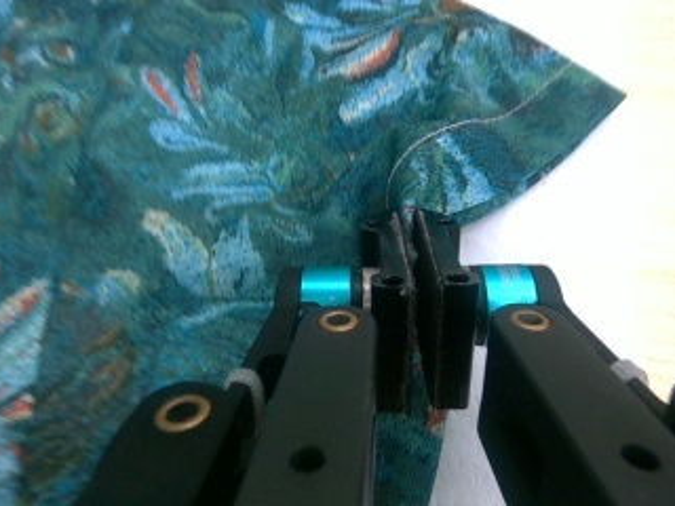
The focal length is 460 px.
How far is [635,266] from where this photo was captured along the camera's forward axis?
132 mm

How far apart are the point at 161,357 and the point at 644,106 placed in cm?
17.7

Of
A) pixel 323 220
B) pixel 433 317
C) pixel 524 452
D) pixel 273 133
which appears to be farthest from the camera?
pixel 273 133

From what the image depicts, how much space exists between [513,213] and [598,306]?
36 mm

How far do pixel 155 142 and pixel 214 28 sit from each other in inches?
1.75

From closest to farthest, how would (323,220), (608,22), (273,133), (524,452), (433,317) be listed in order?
(524,452), (433,317), (323,220), (273,133), (608,22)

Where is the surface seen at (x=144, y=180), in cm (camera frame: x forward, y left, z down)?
(11.9, 4.9, -1.9)

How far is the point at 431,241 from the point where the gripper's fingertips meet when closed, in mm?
20

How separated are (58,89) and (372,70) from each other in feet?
0.297

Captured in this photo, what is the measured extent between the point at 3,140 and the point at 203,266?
6.8 cm

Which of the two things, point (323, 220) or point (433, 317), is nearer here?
point (433, 317)

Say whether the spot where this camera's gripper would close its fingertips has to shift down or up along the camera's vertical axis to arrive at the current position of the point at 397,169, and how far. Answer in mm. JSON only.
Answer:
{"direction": "up", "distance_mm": 28}

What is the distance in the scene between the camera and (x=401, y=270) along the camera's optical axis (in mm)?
89

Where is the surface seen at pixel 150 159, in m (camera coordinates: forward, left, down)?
(0.122, 0.049, -0.025)

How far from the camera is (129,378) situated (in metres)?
0.102

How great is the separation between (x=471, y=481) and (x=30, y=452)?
0.090 m

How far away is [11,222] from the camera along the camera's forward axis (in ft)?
0.380

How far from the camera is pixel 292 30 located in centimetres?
14.7

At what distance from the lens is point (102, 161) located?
0.120 m

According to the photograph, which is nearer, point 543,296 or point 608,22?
point 543,296

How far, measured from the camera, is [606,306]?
127 mm

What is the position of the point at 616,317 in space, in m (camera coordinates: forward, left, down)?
(0.126, -0.080, 0.018)

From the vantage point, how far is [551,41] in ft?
0.538

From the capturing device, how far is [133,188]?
0.118 m

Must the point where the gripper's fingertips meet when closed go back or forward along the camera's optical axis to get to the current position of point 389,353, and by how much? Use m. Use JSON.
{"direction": "back", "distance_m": 0.025}

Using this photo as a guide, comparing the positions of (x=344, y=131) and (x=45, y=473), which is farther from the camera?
(x=344, y=131)

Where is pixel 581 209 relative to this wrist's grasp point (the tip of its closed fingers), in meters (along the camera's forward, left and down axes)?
(0.029, -0.063, -0.020)
